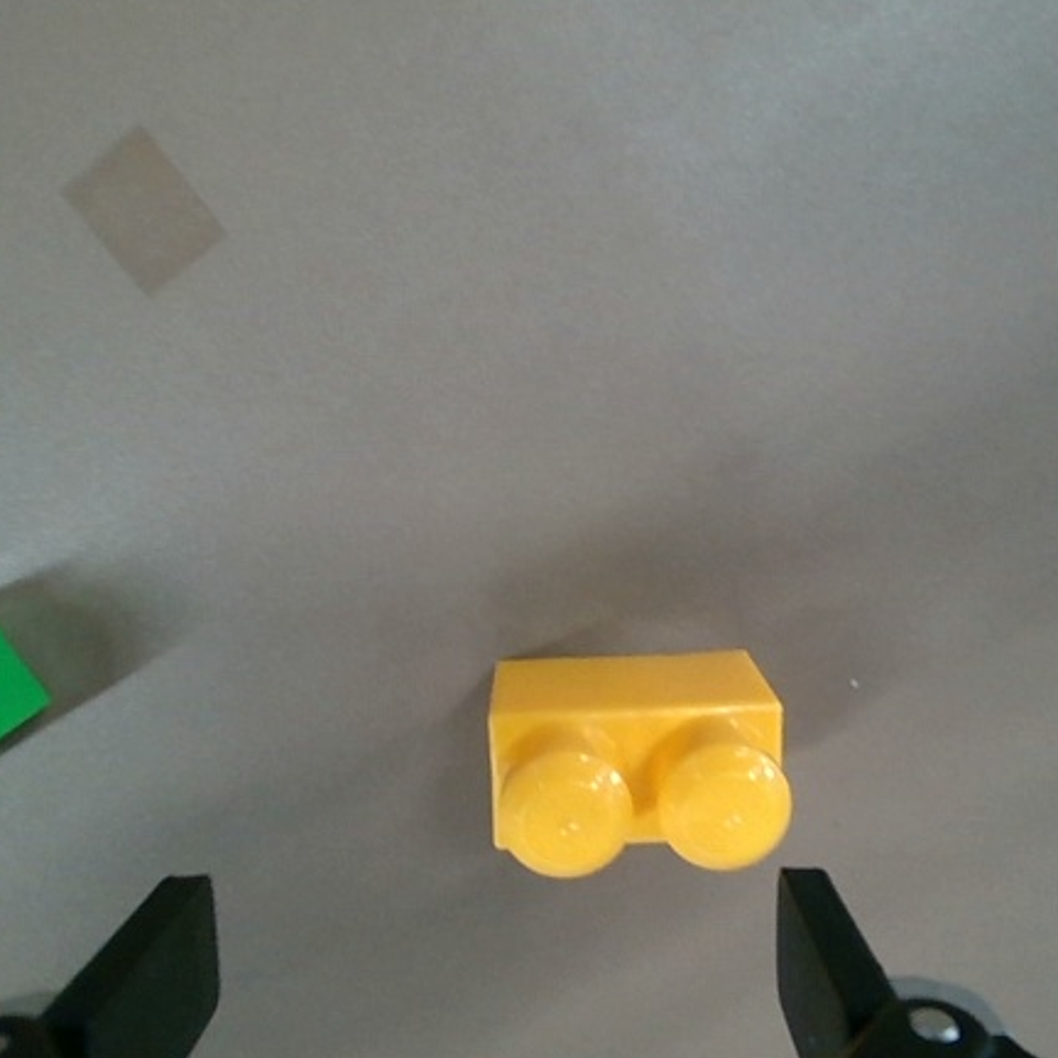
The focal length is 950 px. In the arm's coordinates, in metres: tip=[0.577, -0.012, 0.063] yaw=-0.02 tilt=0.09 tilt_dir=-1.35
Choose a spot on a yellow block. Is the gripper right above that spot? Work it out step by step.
Yellow block: at (633, 765)
Going straight down, the gripper lands at: (505, 834)
Gap right in the picture ≈ 0.027 m
Gap up in the picture ≈ 0.007 m
Picture right, in the arm's axes = (cos(yaw), sin(yaw)) = (cos(-0.02), sin(-0.02)) = (1.000, -0.020)
Picture up, in the arm's axes = (-sin(yaw), cos(yaw)) = (0.020, 1.000)
Move = gap right * picture right + gap up * picture up = 0.027 * (1.000, -0.020) + 0.007 * (0.020, 1.000) = (0.027, 0.006) m
Goal = tip + move = (0.577, -0.012) + (0.027, 0.006) = (0.604, -0.006) m
Length of the move = sqrt(0.027^2 + 0.006^2) = 0.028 m
Lined up (within 0.02 m)? 0.028 >= 0.02, so no
